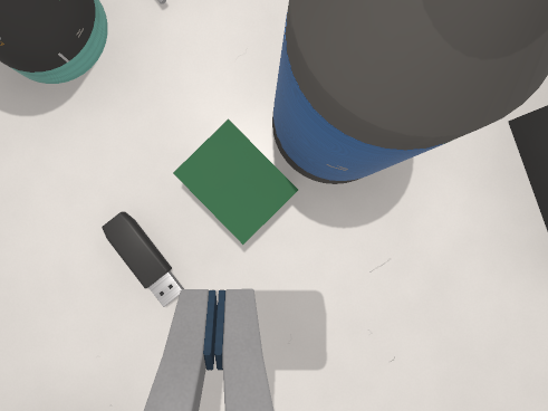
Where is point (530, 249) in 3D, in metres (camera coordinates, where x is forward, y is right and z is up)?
(0.191, 0.124, -0.021)

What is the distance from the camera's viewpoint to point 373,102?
8.0 centimetres

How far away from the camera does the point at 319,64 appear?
8.2cm

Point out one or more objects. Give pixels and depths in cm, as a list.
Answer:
- bottle (416,42): 6.8 cm
- plug (142,257): 17.4 cm
- block (236,181): 16.3 cm

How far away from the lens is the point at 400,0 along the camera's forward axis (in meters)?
0.07

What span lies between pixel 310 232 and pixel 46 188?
133 mm

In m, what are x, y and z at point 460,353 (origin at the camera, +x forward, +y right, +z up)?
(0.187, 0.089, -0.071)

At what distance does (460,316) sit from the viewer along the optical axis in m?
0.19

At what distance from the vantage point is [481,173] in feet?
0.63

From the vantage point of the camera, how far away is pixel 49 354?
0.18 metres

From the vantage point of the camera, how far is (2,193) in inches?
7.11

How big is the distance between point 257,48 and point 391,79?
13.0 centimetres

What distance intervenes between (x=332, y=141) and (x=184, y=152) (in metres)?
0.10

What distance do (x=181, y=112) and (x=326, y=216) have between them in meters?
0.09

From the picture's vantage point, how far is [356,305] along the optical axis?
0.611ft
